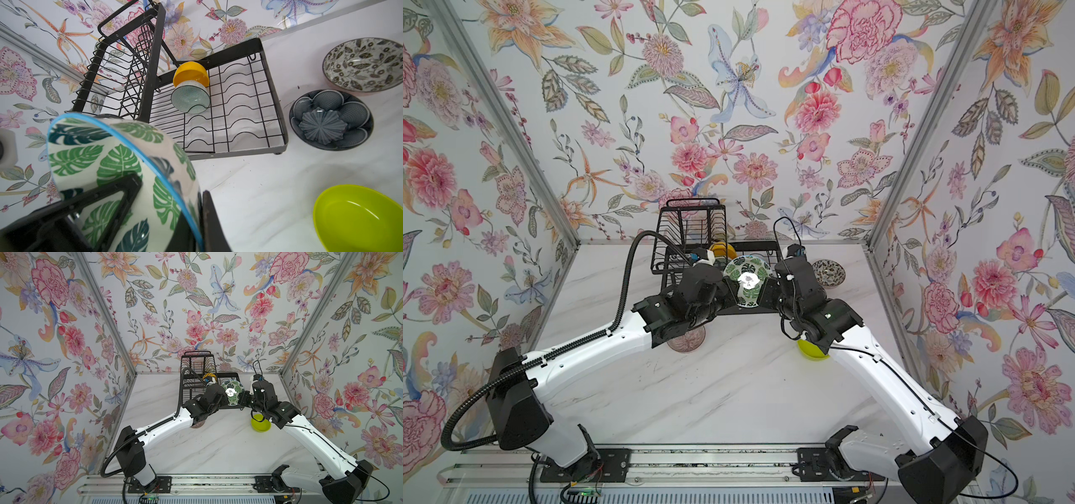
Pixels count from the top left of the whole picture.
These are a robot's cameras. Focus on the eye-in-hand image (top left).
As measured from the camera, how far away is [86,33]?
51.4 cm

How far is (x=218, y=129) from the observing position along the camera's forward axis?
38.4cm

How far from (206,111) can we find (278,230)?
0.30 m

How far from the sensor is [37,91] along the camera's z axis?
572 mm

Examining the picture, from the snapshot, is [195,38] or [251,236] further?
[195,38]

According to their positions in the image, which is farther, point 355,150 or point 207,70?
point 207,70

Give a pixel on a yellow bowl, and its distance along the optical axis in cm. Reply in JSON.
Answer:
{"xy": [190, 73], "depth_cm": 39.6}

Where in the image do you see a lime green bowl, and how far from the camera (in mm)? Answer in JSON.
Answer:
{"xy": [359, 218], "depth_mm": 228}

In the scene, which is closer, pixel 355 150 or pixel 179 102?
pixel 355 150

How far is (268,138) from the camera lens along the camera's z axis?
323 millimetres

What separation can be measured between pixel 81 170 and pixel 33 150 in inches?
26.90

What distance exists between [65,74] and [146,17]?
60.1cm

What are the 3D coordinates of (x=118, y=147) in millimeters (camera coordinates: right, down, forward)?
(-71, 23, 129)

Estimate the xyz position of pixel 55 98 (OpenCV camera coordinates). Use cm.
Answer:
(-61.8, -8.6, 61.9)

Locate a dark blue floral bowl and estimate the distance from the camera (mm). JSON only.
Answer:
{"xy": [354, 114], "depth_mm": 254}

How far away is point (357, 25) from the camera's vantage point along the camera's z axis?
349 mm

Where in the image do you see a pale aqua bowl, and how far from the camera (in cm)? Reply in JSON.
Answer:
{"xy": [190, 98], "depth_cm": 43.2}

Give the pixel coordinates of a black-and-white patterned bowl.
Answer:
(364, 63)

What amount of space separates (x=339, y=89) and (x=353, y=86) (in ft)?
0.21

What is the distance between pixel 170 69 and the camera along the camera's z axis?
2.114 ft

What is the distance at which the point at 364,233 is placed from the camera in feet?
0.72

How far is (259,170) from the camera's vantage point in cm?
32.3
